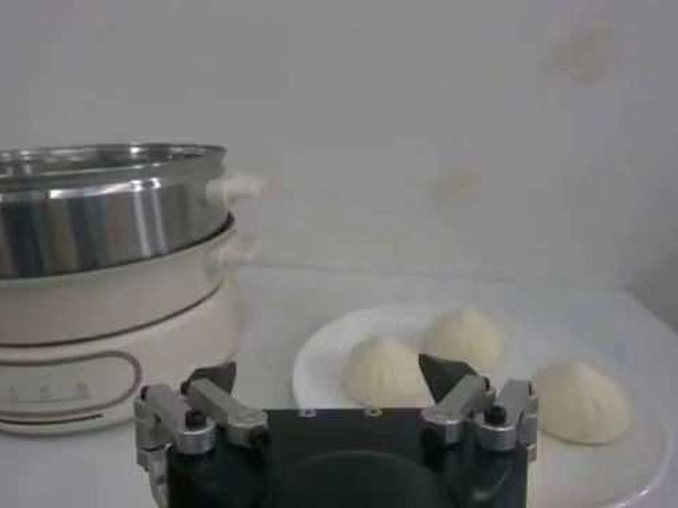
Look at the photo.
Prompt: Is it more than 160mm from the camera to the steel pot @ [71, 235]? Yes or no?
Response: yes

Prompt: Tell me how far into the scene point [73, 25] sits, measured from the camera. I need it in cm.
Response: around 70.8cm

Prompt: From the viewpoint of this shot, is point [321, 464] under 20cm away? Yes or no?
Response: yes

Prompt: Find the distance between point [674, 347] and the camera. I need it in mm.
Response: around 540mm

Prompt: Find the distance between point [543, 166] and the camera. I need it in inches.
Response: around 26.2in

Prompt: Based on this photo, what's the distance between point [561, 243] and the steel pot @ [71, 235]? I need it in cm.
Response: around 64.3cm

